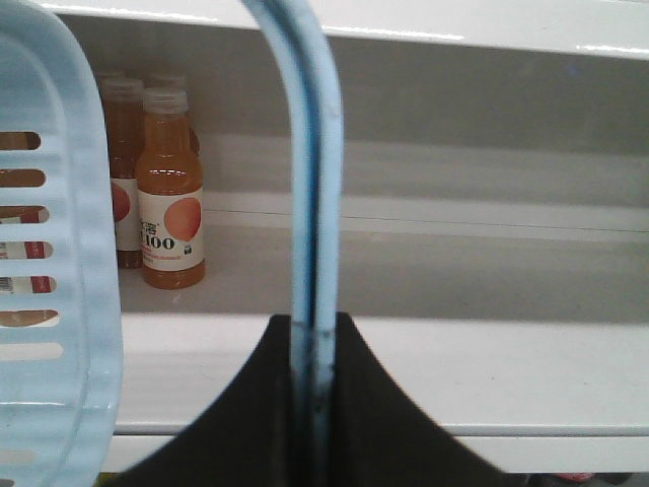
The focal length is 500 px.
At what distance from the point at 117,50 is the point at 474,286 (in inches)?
18.28

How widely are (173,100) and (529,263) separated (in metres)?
0.445

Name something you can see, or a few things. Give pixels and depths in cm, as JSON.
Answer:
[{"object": "basket", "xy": [50, 305], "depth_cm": 25.2}]

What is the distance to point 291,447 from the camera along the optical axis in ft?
0.279

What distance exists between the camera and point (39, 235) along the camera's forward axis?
0.813 feet

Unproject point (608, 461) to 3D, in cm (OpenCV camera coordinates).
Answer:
(23.5, 19.1, 39.8)

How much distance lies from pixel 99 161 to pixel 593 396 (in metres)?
0.417

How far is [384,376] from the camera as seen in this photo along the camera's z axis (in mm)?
96

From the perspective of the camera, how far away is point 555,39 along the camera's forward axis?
239mm

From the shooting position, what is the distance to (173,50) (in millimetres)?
551

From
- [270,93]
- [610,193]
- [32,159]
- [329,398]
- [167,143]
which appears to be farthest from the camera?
[610,193]

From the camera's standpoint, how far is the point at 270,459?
65mm

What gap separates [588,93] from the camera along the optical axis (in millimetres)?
625

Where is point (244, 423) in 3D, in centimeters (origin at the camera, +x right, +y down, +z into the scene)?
(-1.0, 3.0, 7.4)

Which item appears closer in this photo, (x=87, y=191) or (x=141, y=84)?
(x=87, y=191)

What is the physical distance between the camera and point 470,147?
2.123 ft

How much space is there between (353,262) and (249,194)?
0.163 meters

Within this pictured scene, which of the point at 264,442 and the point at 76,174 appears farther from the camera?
the point at 76,174
